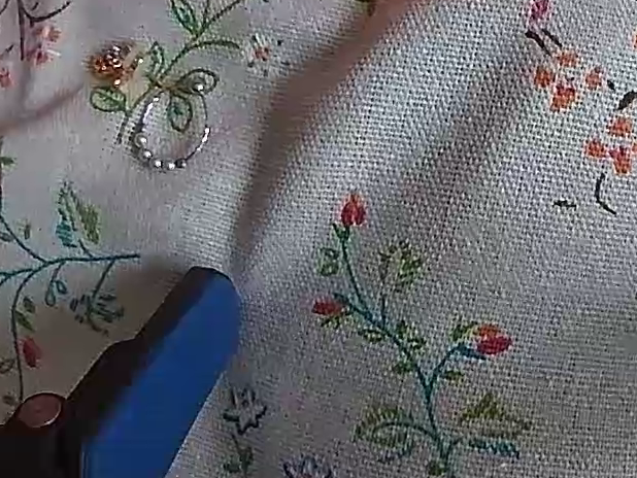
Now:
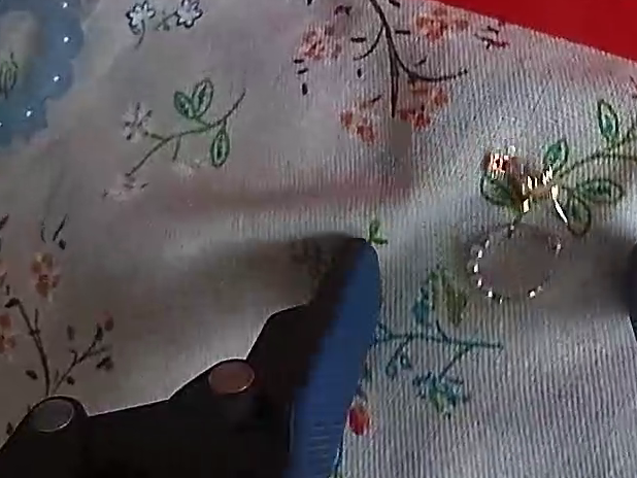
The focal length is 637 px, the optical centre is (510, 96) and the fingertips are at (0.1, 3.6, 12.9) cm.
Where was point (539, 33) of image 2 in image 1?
out of view
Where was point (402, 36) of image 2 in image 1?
out of view
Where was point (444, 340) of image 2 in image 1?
[90, 259]
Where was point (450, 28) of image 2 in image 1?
out of view
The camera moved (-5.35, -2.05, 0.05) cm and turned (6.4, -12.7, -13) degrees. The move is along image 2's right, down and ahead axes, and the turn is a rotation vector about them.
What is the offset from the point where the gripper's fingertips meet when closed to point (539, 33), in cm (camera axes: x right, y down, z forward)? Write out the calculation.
Match in image 1: out of view, so can't triangulate
Depth by eye ≈ 13.7 cm
Right of the camera = (x - centre x) · depth / focal length = (539 - 510) · 13.7 / 637 = 0.6 cm
Down from the camera = (y - centre y) · depth / focal length = (33 - 96) · 13.7 / 637 = -1.4 cm
From the fingertips = (right, down, depth) - fingertips = (0.6, -1.4, 13.7) - (0.1, 3.6, 12.9) = (0.5, -5.0, 0.8) cm
Would closing now pinch that exact spot? no
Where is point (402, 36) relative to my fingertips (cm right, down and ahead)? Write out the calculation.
Match in image 1: out of view, so can't triangulate
Depth by eye ≈ 13.9 cm
Right of the camera = (x - centre x) · depth / focal length = (402 - 510) · 13.9 / 637 = -2.4 cm
Down from the camera = (y - centre y) · depth / focal length = (36 - 96) · 13.9 / 637 = -1.3 cm
From the fingertips = (right, down, depth) - fingertips = (-2.4, -1.3, 13.9) - (0.1, 3.6, 12.9) = (-2.5, -4.9, 1.0) cm
Would closing now pinch that exact spot? no
